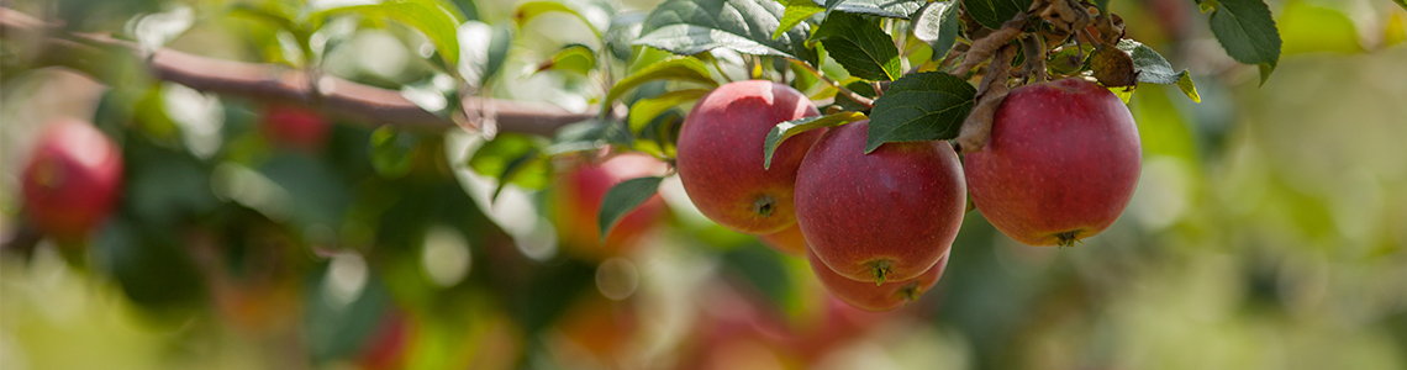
Estimate depth: the red apple at <1057, 163>. Answer in millimetres. -> From the lens, the red apple at <1057, 163> is about 451 millimetres away.
Which one is farther, camera-wise: the green leaf at <664, 73> or the apple on tree at <880, 204>? -> Between the green leaf at <664, 73> and the apple on tree at <880, 204>, the object deeper in the scene is the green leaf.
Depth estimate for the spot at <870, 254>, please. Answer in millimetres. -> The spot at <870, 254> sits 492 millimetres from the camera.
Which sits further from the lens, the spot at <391, 123> or the spot at <1026, 14>? -> Of the spot at <1026, 14> and the spot at <391, 123>, the more remote from the camera is the spot at <391, 123>.
What's the range from the camera to the apple cluster? Answer in millimetres. -> The apple cluster lies at roughly 482 millimetres from the camera.
quick q: the spot at <863, 234> under 300 millimetres from the cam? (yes/no) -> No.
Find the distance between the apple on tree at <880, 204> and the red apple at <1057, 163>. Answer in millimetres. -> The real-world distance between the apple on tree at <880, 204> and the red apple at <1057, 163> is approximately 75 millimetres.
How far apart are the green leaf at <664, 73> and the spot at <863, 234> in real space, point to point? Answer in millimetres. -> The actual distance between the green leaf at <664, 73> and the spot at <863, 234> is close to 183 millimetres.
